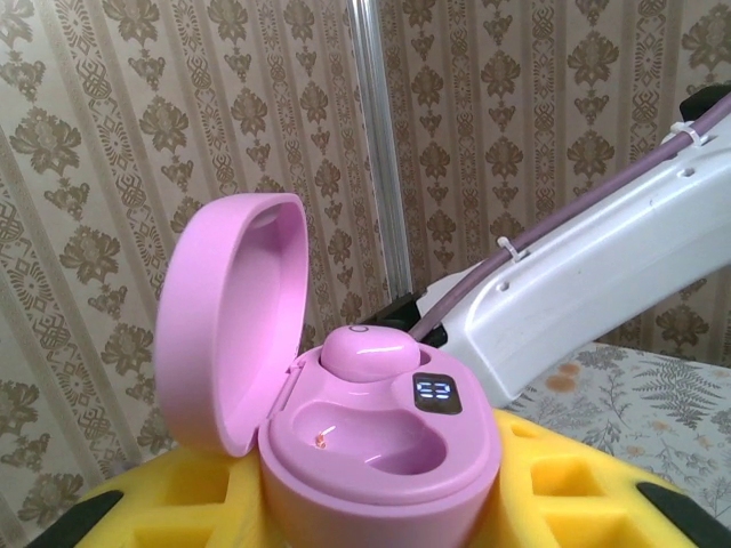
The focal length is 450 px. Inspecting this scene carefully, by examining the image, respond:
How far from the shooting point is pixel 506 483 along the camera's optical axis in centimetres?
6.2

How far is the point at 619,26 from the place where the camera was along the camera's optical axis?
0.604 meters

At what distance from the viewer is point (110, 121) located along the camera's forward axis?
0.547m

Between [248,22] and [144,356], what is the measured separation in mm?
519

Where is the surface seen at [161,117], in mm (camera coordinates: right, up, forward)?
(-279, 212, 593)

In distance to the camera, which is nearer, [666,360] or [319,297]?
[666,360]

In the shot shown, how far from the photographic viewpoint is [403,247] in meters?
0.982

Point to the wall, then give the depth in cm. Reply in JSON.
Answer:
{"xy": [114, 127], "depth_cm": 55.3}

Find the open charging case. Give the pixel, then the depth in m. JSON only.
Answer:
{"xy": [378, 456], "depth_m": 0.073}

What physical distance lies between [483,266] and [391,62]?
0.741 metres

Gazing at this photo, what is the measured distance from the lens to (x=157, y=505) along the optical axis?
0.060m

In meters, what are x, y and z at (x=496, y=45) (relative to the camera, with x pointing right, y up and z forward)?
(0.205, 0.372, 0.715)

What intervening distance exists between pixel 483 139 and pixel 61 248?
659 mm

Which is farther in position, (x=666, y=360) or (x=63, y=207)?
(x=666, y=360)

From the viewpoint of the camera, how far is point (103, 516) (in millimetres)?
57

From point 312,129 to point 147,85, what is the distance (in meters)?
0.289

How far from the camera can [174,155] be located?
613mm

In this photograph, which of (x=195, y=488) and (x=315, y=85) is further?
(x=315, y=85)

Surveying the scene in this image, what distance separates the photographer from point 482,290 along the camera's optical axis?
0.695 ft
